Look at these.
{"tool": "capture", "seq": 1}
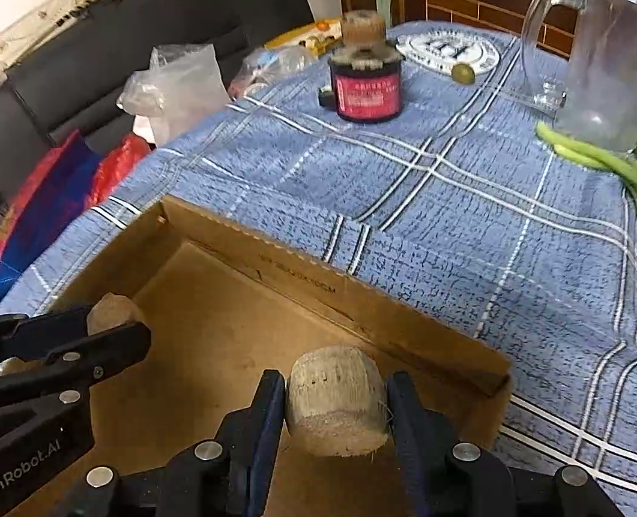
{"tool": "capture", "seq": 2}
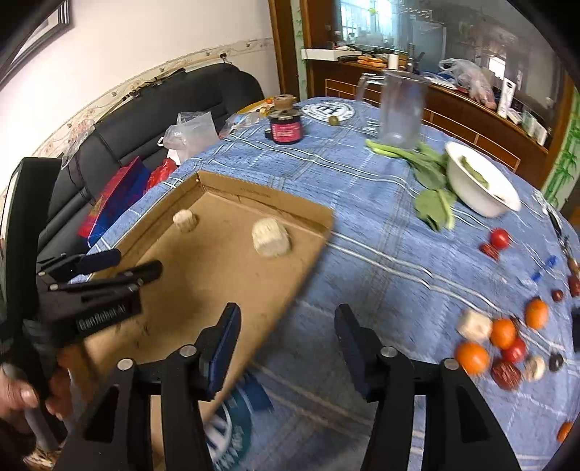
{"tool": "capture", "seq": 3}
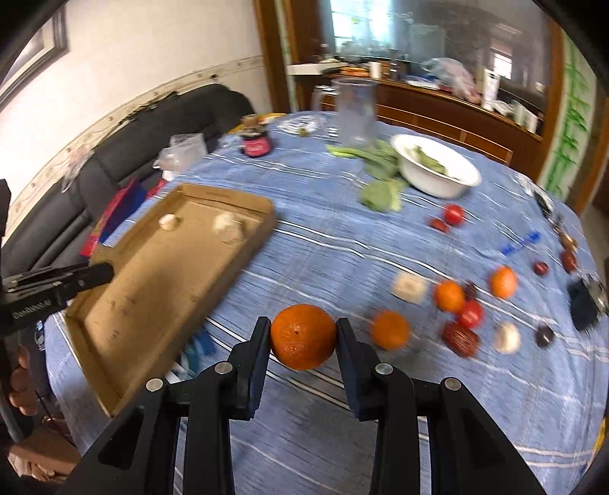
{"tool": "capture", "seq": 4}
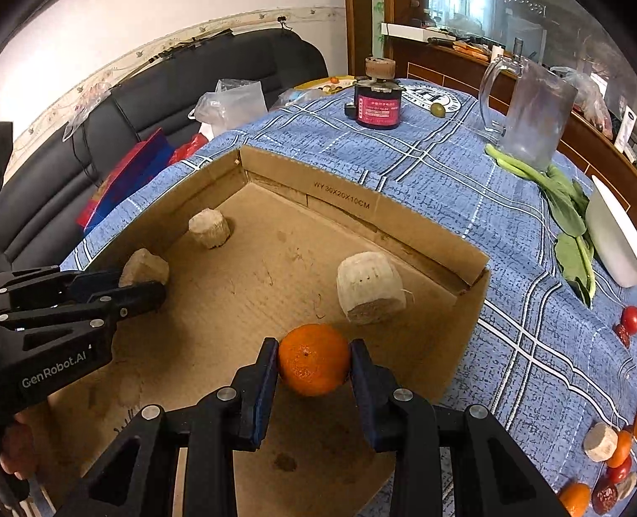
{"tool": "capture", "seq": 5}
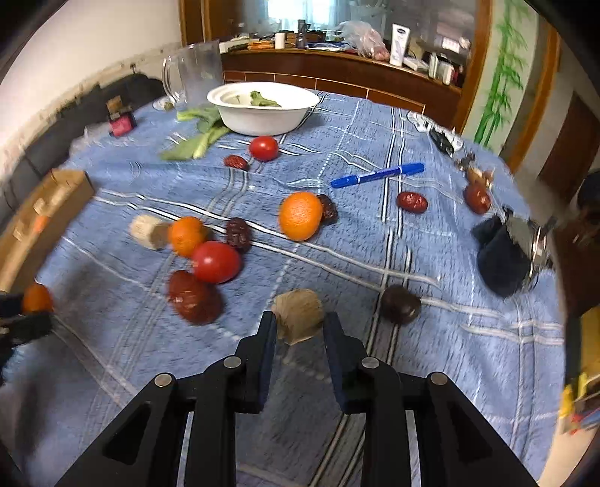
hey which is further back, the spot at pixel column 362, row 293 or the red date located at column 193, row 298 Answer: spot at pixel column 362, row 293
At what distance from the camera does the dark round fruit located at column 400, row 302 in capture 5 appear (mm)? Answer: 130
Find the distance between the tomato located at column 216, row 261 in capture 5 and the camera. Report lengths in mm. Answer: 139
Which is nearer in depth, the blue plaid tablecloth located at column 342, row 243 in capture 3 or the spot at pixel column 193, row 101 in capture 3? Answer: blue plaid tablecloth located at column 342, row 243 in capture 3
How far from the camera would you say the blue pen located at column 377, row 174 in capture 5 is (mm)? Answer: 225
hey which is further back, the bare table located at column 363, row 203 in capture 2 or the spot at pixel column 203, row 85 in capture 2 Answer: spot at pixel column 203, row 85 in capture 2
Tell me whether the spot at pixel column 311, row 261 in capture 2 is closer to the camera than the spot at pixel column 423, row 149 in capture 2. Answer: yes
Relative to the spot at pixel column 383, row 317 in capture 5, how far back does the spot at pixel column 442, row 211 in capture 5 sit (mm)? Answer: 59
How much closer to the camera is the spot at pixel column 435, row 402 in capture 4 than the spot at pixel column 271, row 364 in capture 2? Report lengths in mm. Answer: 85
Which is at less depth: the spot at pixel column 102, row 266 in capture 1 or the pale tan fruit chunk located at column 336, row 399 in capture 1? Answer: pale tan fruit chunk located at column 336, row 399 in capture 1
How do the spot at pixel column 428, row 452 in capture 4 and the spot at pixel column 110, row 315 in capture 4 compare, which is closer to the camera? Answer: spot at pixel column 428, row 452 in capture 4
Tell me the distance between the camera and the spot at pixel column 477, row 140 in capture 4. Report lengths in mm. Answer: 274
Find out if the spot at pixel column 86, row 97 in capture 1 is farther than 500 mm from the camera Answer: yes
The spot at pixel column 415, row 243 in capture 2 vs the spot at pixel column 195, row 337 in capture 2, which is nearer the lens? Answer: spot at pixel column 195, row 337 in capture 2
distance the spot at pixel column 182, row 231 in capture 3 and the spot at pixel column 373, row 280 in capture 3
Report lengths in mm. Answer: 277
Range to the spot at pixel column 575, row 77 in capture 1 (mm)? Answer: 213
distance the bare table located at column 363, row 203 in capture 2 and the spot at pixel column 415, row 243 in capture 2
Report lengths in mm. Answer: 76
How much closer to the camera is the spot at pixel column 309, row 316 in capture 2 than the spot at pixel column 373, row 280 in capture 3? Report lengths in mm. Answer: 46
